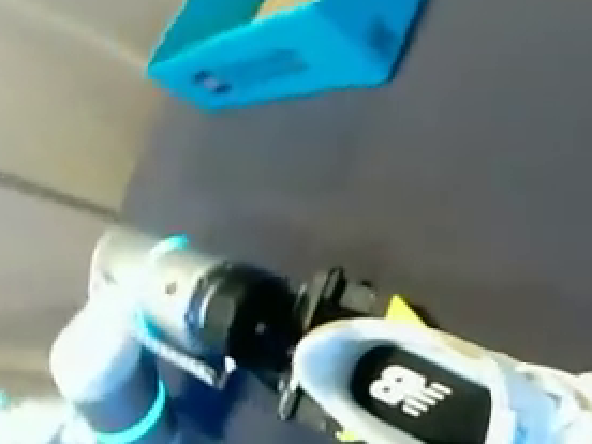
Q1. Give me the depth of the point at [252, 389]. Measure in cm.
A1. 47.4 cm

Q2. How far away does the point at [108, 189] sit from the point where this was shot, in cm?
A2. 167.1 cm

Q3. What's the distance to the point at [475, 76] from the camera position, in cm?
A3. 42.2 cm

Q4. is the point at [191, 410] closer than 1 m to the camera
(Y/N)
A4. Y

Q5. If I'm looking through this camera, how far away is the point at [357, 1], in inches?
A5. 17.3 in

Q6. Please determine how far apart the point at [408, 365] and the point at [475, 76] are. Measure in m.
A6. 0.296 m

